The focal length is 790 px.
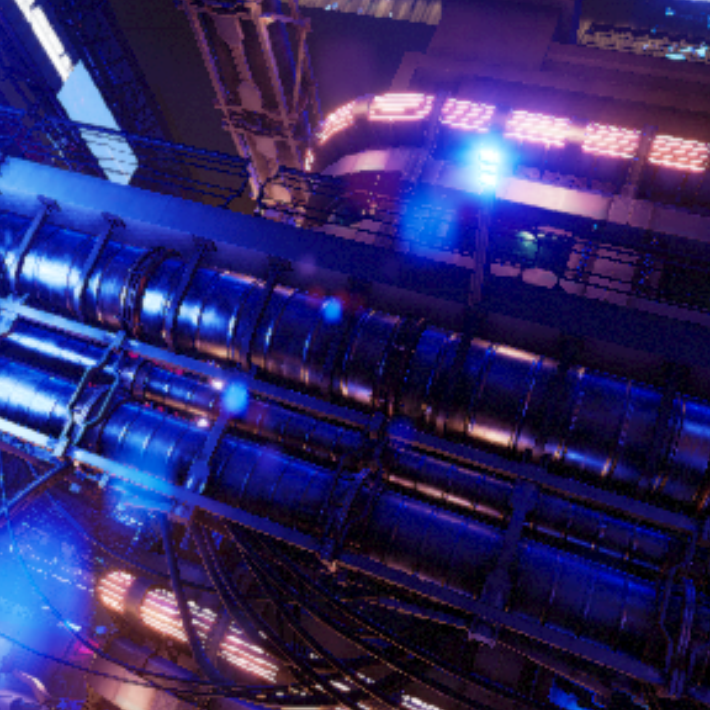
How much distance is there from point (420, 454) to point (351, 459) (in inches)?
47.1

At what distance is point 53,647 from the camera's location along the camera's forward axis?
5884 cm

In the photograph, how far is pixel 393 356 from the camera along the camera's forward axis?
1290 centimetres

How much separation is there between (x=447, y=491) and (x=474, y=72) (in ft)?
47.6

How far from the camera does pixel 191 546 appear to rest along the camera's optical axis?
1802 cm

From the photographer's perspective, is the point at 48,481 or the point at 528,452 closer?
the point at 528,452

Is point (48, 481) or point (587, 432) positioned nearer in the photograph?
point (587, 432)

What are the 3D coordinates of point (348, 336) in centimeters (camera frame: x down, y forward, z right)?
(-31, 1314, -15)

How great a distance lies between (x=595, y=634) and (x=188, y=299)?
8392mm

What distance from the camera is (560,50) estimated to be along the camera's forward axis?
23754 millimetres

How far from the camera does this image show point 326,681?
11.9 meters

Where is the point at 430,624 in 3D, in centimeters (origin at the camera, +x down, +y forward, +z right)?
(416, 1235, 111)

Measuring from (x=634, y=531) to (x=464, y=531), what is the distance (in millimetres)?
2710

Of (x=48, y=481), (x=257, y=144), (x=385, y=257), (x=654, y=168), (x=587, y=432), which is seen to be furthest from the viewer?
(x=257, y=144)

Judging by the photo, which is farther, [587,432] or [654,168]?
[654,168]

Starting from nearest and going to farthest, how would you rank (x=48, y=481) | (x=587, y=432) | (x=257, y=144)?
(x=587, y=432)
(x=48, y=481)
(x=257, y=144)

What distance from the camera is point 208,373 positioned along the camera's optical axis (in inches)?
538

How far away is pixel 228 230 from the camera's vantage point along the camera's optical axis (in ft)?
45.8

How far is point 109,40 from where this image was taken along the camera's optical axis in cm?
6177

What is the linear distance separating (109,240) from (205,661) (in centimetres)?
789

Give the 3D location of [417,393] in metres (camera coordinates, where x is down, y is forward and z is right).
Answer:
(0.61, 12.81, 0.96)

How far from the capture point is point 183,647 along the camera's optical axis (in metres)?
16.0

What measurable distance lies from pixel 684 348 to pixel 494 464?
3248 millimetres
